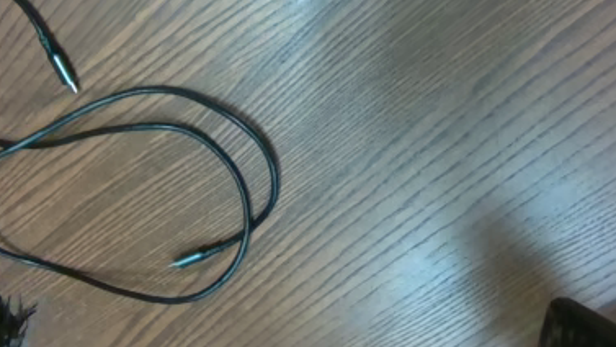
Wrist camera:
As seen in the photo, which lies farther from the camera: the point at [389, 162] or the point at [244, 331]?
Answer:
the point at [244, 331]
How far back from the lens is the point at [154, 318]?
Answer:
42.0 centimetres
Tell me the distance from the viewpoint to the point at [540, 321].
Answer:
38.6 centimetres
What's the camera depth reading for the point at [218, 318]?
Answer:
41.3 centimetres
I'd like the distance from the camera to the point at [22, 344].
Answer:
44.5 centimetres
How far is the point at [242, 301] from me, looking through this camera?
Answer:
40.5 centimetres
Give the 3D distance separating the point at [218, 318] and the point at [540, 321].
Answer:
23.2 centimetres
